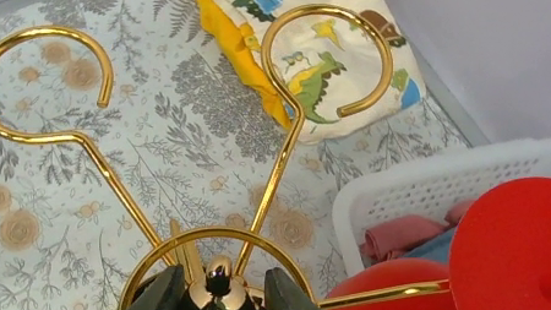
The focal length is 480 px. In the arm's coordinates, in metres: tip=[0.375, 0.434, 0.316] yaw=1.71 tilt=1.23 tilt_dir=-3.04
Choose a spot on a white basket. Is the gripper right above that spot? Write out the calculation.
White basket: at (424, 186)
Going straight down, the gripper lands at: (226, 273)
Gap right in the picture ≈ 0.193 m
Gap up in the picture ≈ 0.133 m
Picture right, in the arm's axes = (cos(yaw), sin(yaw)) = (cos(1.71), sin(1.71)) = (-0.139, 0.990)
Picture up, in the arm's axes = (-sin(yaw), cos(yaw)) = (-0.990, -0.139)
Move = gap right · picture right + gap up · picture up = 0.193 · (-0.139, 0.990) + 0.133 · (-0.990, -0.139) = (-0.158, 0.173) m
Target = tip + move = (0.375, 0.434) + (-0.158, 0.173) = (0.217, 0.607) m
Distance to move = √((-0.158)² + 0.173²) = 0.234 m
Lined up (within 0.02 m)? 0.234 ≥ 0.02, so no
